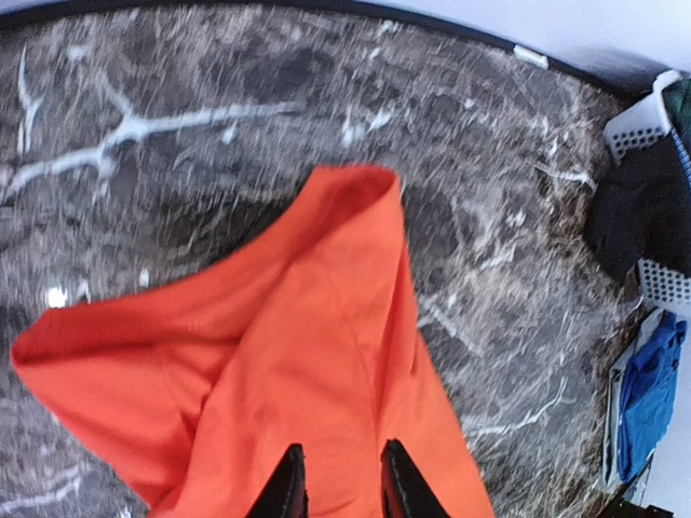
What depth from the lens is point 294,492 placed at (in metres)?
0.069

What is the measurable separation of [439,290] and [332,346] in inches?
3.87

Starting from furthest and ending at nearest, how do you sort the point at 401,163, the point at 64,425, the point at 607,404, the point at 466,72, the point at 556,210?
the point at 607,404
the point at 556,210
the point at 466,72
the point at 401,163
the point at 64,425

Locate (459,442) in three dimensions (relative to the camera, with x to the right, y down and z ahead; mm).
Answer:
(100, 148, 264)

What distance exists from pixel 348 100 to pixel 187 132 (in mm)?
108

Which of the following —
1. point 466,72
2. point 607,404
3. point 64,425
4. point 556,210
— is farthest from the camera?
point 607,404

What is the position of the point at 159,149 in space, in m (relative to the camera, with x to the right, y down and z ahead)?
(-0.099, -0.062, 0.186)

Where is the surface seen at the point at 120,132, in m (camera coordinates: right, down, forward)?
(-0.122, -0.072, 0.176)

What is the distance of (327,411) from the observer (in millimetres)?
210

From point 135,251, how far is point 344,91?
0.549 ft

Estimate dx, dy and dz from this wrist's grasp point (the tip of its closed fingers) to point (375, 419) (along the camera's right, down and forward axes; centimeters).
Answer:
(2.2, 4.7, 12.8)

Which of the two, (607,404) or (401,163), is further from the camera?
(607,404)

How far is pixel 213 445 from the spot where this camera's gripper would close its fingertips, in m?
0.121

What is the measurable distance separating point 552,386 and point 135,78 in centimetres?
44.9

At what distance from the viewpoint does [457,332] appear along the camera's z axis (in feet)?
0.889

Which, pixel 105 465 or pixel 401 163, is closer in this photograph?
pixel 105 465

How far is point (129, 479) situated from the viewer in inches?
6.39

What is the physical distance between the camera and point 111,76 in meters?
0.172

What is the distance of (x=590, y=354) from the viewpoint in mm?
365

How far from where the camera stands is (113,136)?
0.175 metres

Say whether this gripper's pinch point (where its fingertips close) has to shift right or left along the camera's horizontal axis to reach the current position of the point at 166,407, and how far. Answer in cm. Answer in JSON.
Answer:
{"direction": "left", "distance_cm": 9.3}

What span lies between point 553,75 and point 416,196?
27.7 centimetres

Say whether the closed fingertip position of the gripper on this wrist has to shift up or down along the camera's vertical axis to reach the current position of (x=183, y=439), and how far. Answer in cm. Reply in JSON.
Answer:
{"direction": "down", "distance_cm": 4.5}

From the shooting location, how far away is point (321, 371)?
0.209 meters

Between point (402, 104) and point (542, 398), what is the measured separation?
31.3 cm

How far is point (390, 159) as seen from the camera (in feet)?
0.811

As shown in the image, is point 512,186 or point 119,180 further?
point 512,186
